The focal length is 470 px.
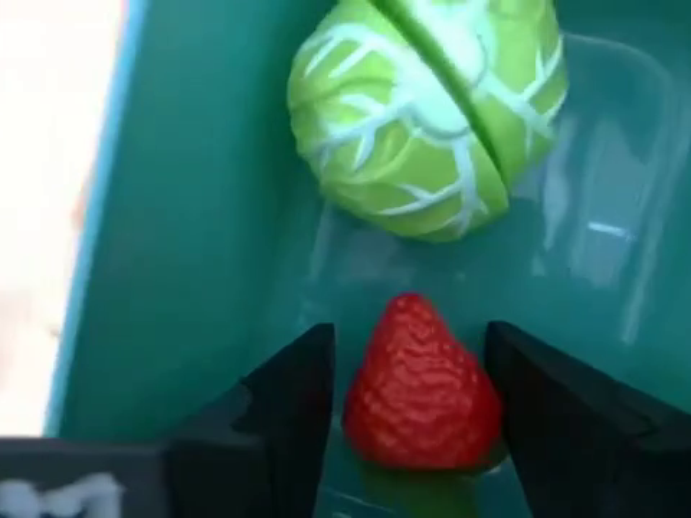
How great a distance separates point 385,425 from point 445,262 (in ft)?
0.13

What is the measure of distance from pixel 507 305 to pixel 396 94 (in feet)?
0.19

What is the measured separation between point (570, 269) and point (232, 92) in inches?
3.17

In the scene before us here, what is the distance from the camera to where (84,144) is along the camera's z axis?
0.431 feet

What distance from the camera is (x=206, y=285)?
8.8cm

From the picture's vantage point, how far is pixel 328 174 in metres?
0.08

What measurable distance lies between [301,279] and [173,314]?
0.04 meters

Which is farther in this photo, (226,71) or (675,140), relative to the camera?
(675,140)

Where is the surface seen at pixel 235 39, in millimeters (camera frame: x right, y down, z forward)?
(-18, -36, 77)

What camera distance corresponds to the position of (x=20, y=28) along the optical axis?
0.440 ft

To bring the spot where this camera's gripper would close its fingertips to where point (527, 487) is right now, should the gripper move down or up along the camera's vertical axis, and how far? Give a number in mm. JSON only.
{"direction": "down", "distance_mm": 22}

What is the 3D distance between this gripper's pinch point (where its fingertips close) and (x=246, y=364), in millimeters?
39

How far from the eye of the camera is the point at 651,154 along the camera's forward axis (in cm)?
10.0

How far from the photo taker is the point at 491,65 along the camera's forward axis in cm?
7.0

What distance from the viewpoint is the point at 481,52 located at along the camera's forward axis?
69mm

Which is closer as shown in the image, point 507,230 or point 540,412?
point 540,412

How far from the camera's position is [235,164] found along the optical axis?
8.6 cm

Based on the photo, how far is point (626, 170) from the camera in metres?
0.10

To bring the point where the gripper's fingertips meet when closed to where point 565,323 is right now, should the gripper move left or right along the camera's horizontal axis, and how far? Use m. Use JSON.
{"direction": "right", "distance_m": 0.035}

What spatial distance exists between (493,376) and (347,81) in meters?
0.07

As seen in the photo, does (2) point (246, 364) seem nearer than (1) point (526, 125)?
No

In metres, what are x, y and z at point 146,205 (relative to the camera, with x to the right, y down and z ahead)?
(-0.028, -0.008, 0.068)

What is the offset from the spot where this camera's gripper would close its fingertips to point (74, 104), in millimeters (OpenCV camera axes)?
(-90, -62, 23)

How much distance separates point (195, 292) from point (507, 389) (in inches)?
2.43

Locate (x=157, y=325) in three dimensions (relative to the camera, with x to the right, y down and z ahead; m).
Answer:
(-0.031, 0.011, 0.077)
